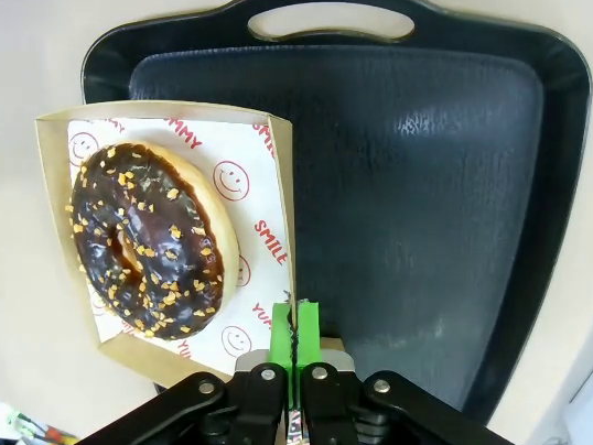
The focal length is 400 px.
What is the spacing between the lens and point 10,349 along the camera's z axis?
390 millimetres

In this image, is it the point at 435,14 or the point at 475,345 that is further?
the point at 475,345

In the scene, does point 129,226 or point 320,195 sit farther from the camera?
point 320,195

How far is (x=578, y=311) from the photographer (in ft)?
0.839

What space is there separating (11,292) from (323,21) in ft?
1.263

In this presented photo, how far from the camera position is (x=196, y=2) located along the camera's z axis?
0.198 m

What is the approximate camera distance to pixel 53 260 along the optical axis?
0.992 feet

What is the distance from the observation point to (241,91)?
0.714ft

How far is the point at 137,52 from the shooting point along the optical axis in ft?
0.675

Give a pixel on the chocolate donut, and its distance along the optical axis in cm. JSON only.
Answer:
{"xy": [152, 239], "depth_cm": 14.1}

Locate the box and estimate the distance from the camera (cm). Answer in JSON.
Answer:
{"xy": [266, 223], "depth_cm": 14.7}

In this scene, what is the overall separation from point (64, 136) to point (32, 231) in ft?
0.598

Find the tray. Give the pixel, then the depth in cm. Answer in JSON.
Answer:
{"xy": [430, 190], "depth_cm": 22.8}

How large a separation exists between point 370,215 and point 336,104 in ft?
0.230

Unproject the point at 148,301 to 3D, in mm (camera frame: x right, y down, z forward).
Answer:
(-60, 32, 153)

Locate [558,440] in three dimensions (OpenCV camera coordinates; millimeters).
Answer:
(1410, 1172, 1595)

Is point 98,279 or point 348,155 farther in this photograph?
point 348,155

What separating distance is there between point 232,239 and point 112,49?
14.2 cm

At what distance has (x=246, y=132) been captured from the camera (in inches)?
5.34

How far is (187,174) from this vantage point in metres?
0.137
